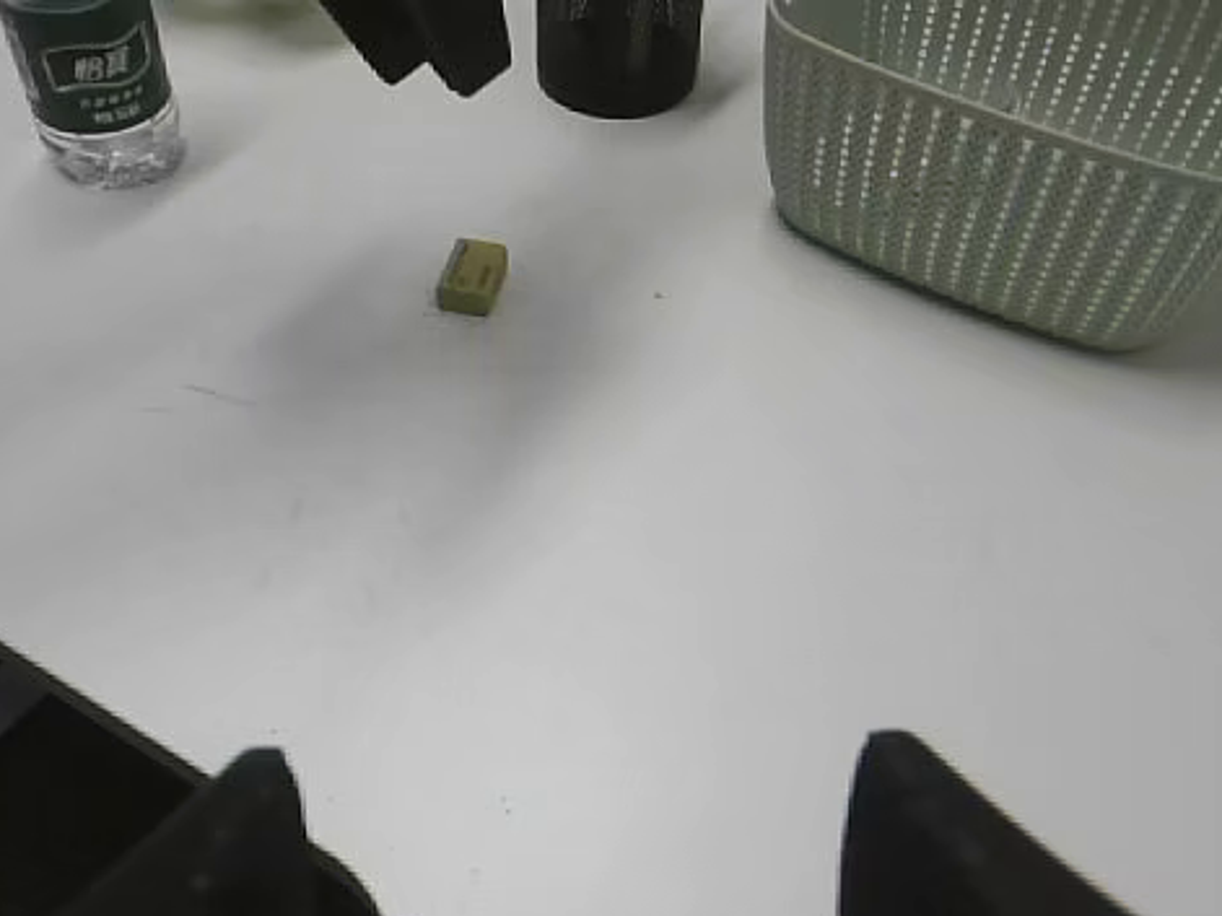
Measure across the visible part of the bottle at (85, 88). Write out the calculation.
Actual size ≈ 5.7 cm
Edge pixels: (28, 103), (164, 69)
Size in pixels = √((164 − 28)² + (103 − 69)²) = 140 px
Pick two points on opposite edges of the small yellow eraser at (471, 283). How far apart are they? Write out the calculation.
Actual size ≈ 3.2 cm
Edge pixels: (461, 313), (485, 242)
Size in pixels = √((485 − 461)² + (313 − 242)²) = 75 px
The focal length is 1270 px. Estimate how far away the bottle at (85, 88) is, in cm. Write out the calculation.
Depth = focal length × actual size ÷ size in pixels = 1270 × 5.7 ÷ 140 = 51.7 cm
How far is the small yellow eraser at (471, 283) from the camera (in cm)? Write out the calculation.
Depth = focal length × actual size ÷ size in pixels = 1270 × 3.2 ÷ 75 = 54.2 cm
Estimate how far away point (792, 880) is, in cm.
36.2
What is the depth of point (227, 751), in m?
0.385
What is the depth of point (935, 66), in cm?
59.1
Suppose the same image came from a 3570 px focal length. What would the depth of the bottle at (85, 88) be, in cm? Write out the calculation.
Depth = focal length × actual size ÷ size in pixels = 3570 × 5.7 ÷ 140 = 145.3 cm
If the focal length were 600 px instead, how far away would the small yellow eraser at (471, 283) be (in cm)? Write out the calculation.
Depth = focal length × actual size ÷ size in pixels = 600 × 3.2 ÷ 75 = 25.6 cm
